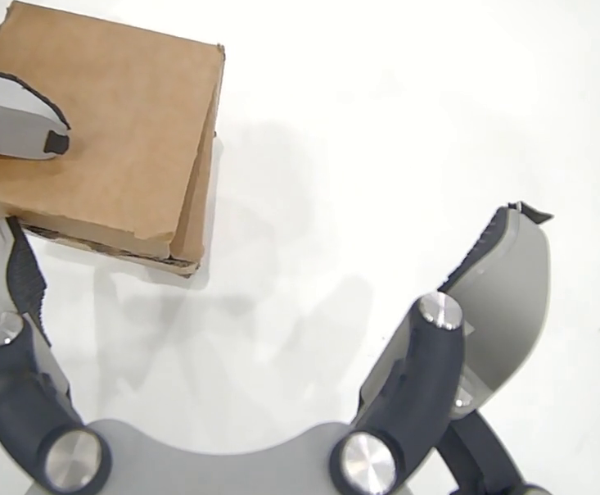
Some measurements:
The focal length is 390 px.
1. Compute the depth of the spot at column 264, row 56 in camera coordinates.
About 22.2 cm.
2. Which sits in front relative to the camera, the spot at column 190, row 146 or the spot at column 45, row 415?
The spot at column 45, row 415 is in front.
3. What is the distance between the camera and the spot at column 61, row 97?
Somewhere near 11.0 cm.
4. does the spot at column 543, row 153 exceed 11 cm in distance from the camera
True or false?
True
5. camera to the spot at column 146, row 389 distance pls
Approximately 19.6 cm.
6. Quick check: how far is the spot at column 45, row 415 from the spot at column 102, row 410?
I'd say 14.7 cm.
